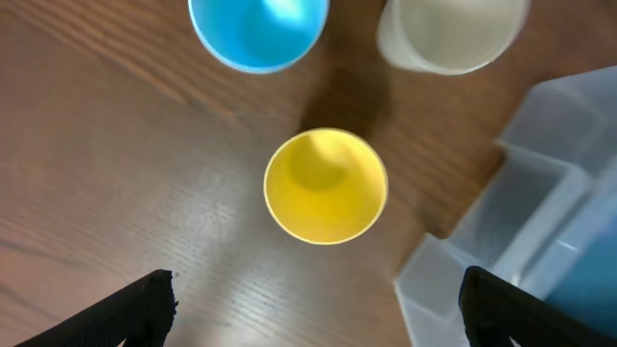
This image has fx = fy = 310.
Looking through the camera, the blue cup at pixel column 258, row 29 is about 0.251 m away.
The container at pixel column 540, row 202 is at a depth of 0.209 m.
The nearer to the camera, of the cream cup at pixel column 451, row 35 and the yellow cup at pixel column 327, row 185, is the cream cup.
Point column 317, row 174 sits 0.278 m from the camera.
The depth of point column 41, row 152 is 0.266 m.
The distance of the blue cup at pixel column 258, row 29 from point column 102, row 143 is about 0.164 m.
